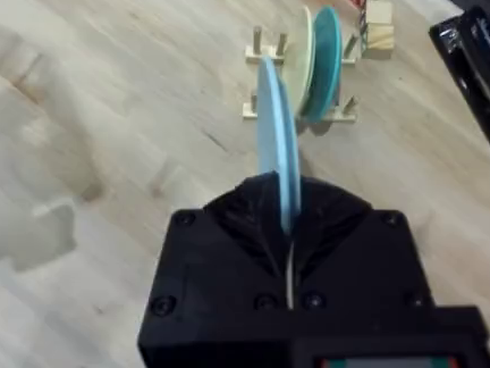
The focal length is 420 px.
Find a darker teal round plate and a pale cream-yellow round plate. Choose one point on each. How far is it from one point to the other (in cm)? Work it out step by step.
Darker teal round plate: at (330, 47), depth ≈ 38.4 cm
Pale cream-yellow round plate: at (309, 59), depth ≈ 37.3 cm
Offset in the image plane ≈ 2.5 cm
Depth offset = 38.4 − 37.3 = 1.1 cm
Total distance = √(offset in the image plane² + depth offset²) = √(2.5² + 1.1²) = 2.7 cm
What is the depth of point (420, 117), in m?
0.486
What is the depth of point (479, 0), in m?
1.485
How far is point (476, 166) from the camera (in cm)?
48.1
